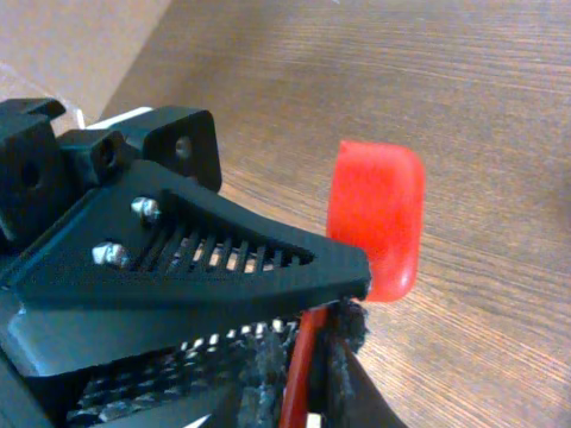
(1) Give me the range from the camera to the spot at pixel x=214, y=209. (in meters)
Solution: 0.112 m
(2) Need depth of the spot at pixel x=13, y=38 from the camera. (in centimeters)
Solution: 57.5 cm
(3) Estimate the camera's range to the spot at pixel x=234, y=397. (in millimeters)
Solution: 64 mm
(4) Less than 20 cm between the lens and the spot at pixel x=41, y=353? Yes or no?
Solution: yes
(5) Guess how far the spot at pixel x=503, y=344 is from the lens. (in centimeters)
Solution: 23.3 cm
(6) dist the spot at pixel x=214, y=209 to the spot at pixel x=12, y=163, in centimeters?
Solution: 4.8 cm
